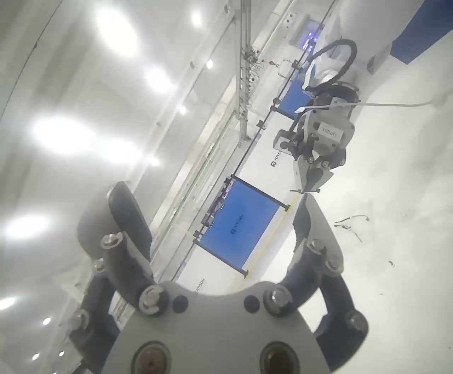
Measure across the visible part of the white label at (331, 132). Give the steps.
Physical size ≈ 3.5 cm
Edge pixels: (319, 127), (341, 136)
Size in the image = √((341 − 319)² + (136 − 127)²) = 24 px
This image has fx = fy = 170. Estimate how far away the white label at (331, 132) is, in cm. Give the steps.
Depth = focal length × physical size / size in the image = 170 × 3.5 / 24 = 24.8 cm
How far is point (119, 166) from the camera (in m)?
3.946
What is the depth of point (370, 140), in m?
0.430
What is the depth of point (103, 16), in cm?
244.6
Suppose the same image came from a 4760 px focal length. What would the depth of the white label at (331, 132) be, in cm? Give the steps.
Depth = focal length × physical size / size in the image = 4760 × 3.5 / 24 = 694.2 cm
